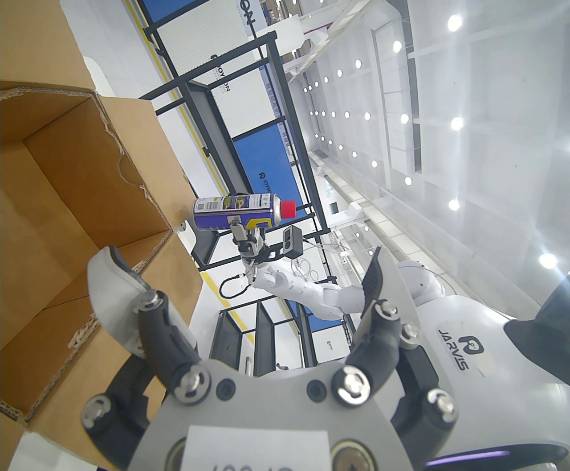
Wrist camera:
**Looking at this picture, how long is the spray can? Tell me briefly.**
At its longest, the spray can measures roughly 20.1 centimetres.

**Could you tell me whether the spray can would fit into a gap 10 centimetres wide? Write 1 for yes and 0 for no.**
1

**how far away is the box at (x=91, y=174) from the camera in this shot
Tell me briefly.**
Measured from the camera, the box at (x=91, y=174) is 32.6 centimetres away.

